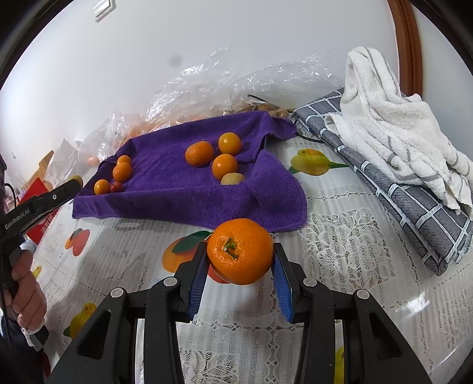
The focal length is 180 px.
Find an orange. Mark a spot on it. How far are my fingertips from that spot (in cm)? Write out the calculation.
Where the fingertips would meet: pixel (241, 251), depth ~ 12.9 cm
Orange: pixel (240, 250), depth ~ 9.6 cm
Forward = object depth - fingertip depth = 9.6 - 12.9 = -3.3 cm
Right of the fingertips ~ -0.1 cm
Down from the fingertips ~ -1.0 cm
Total distance = sqrt(forward**2 + right**2 + down**2) = sqrt((-3.3)**2 + (-0.1)**2 + (-1.0)**2) = 3.4 cm
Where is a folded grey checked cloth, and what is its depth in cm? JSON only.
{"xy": [392, 189], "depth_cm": 12.6}
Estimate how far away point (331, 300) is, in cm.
6.2
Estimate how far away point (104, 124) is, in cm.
37.1
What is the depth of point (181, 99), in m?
0.355
